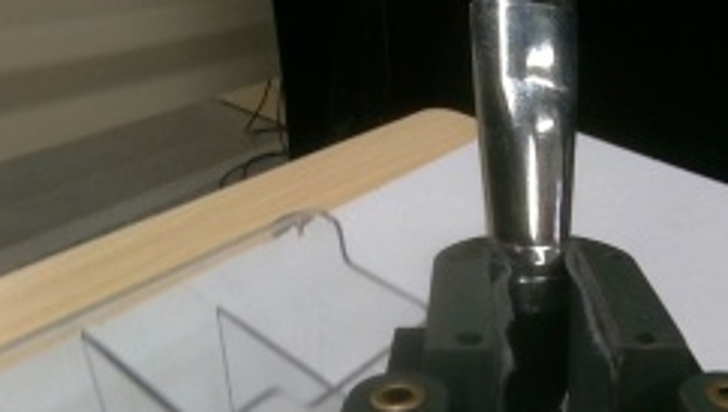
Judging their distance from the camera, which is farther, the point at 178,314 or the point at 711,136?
the point at 711,136

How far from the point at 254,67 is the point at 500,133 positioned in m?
1.852

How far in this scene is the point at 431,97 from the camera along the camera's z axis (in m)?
1.296

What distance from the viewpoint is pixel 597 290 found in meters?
0.079

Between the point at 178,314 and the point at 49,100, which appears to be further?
the point at 49,100

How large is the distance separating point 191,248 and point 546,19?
1.257 feet

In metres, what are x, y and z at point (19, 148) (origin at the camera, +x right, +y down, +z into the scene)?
(-0.694, -0.112, 1.468)

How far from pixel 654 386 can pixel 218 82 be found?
1809 mm

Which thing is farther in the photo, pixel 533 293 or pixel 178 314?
pixel 178 314

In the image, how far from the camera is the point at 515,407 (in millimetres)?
83

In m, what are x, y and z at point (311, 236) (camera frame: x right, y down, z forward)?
(-0.017, 0.011, 0.231)

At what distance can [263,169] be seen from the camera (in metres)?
2.039

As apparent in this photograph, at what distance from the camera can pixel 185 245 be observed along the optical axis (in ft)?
1.440

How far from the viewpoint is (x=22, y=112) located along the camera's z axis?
57.15 inches

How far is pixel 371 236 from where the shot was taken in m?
0.408

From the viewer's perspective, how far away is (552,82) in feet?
0.265

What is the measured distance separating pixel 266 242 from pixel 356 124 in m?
1.271

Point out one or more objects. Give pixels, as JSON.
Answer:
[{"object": "clear box", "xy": [130, 374]}]
